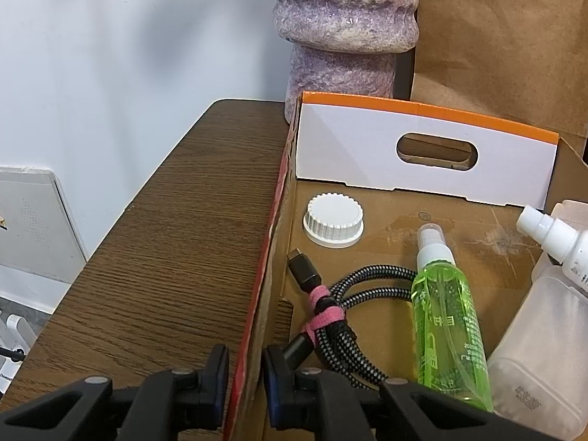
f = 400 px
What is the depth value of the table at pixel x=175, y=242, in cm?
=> 26.4 cm.
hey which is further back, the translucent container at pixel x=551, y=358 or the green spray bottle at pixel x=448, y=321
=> The green spray bottle.
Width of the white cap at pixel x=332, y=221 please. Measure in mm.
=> 39 mm.
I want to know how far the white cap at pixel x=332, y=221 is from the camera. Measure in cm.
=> 24.4 cm.
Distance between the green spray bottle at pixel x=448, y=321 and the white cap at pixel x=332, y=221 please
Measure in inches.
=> 4.0 in.
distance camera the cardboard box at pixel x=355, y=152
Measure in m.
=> 0.280 m.
